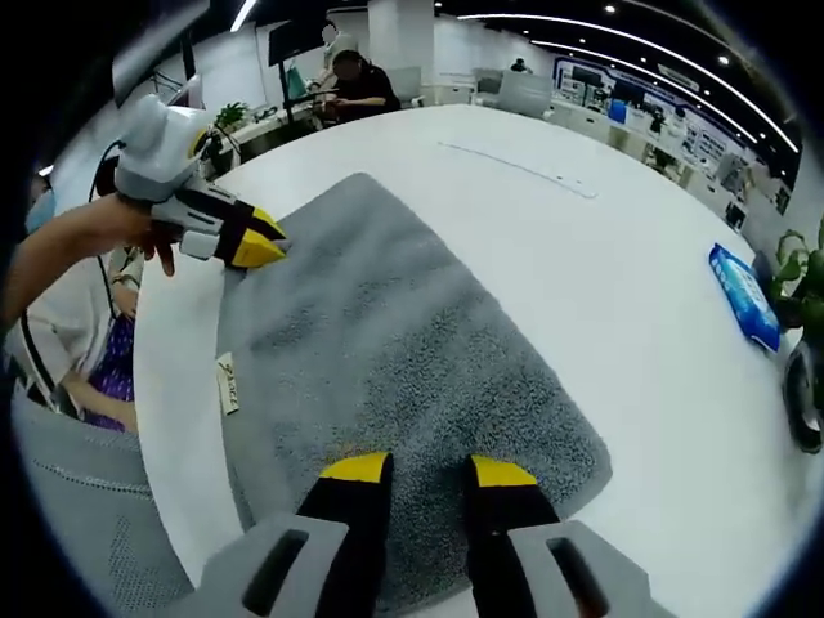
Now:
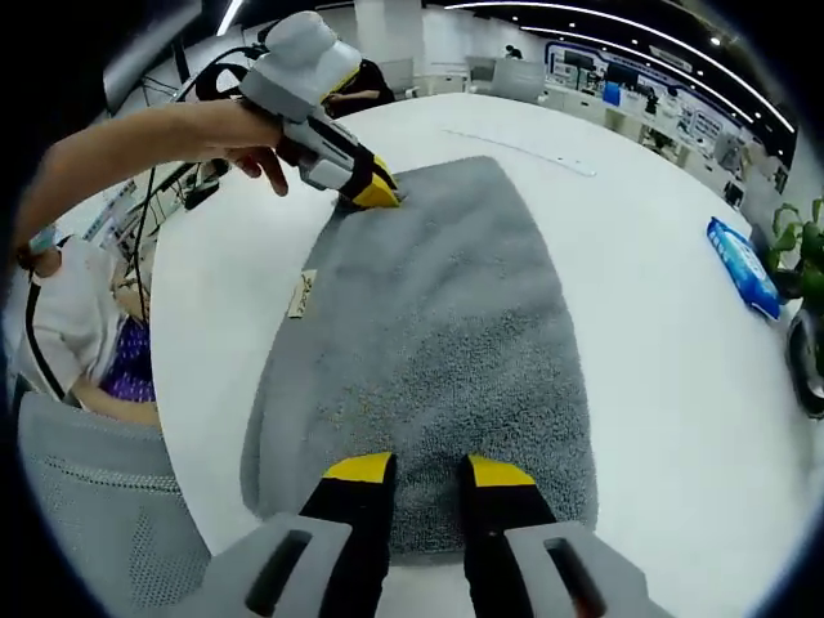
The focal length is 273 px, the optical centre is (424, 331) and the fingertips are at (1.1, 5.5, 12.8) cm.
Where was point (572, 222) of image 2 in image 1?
[566, 249]
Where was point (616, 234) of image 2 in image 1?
[612, 264]
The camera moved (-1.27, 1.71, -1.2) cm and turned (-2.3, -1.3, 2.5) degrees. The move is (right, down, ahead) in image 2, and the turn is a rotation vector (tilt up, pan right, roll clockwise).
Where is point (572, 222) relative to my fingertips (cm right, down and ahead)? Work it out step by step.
Same point in image 1: (566, 249)
Lens distortion: too large to triangulate
Depth ≈ 22.8 cm
Right of the camera ≈ 14.7 cm
Down from the camera ≈ -10.9 cm
From the fingertips = (right, down, depth) - fingertips = (14.7, -10.9, 22.8) - (1.1, 5.5, 12.8) = (13.6, -16.4, 10.0) cm
Between the fingers? no
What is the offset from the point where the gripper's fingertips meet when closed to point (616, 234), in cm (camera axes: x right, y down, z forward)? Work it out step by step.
Same point in image 1: (612, 264)
Lens distortion: too large to triangulate
Depth ≈ 21.7 cm
Right of the camera ≈ 19.7 cm
Down from the camera ≈ -9.9 cm
From the fingertips = (right, down, depth) - fingertips = (19.7, -9.9, 21.7) - (1.1, 5.5, 12.8) = (18.6, -15.4, 8.9) cm
Between the fingers? no
